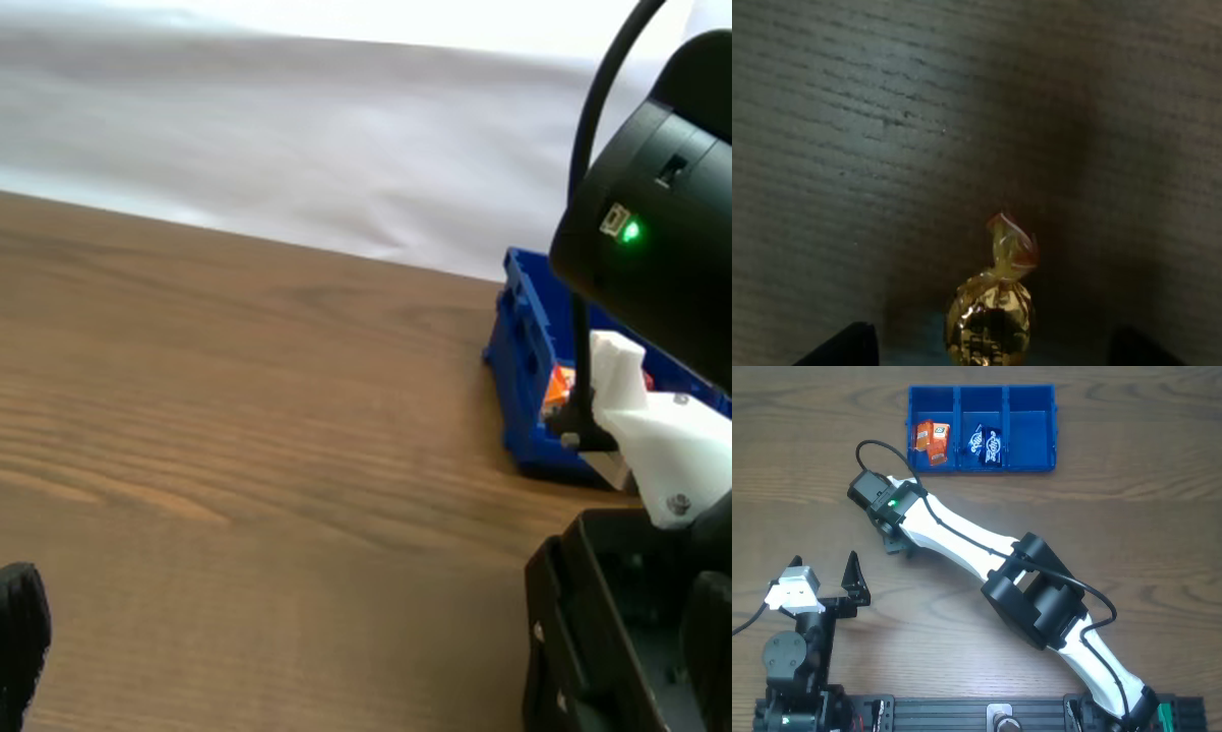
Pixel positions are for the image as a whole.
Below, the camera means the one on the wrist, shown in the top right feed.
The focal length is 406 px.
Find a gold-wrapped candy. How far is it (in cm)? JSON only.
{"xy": [990, 326], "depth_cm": 8.5}
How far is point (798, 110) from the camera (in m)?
0.10
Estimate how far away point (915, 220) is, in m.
0.10
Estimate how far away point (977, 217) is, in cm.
10.3
